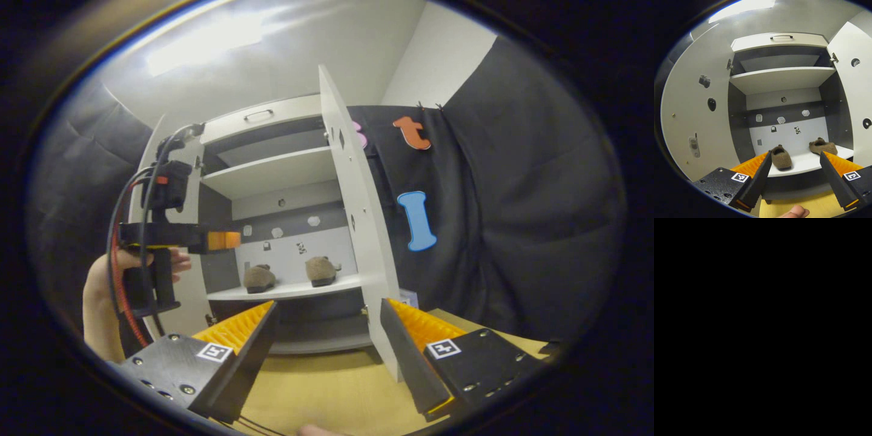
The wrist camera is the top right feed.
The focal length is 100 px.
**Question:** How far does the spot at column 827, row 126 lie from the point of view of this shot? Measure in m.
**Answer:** 0.473

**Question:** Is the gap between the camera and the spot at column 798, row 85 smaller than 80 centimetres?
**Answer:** Yep

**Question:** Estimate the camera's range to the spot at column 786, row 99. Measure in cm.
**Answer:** 56.0

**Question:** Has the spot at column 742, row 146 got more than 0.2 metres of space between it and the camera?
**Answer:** Yep

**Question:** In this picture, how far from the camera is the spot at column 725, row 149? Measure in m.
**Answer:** 0.252

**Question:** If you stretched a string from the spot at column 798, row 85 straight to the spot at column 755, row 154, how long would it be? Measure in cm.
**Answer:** 53.7

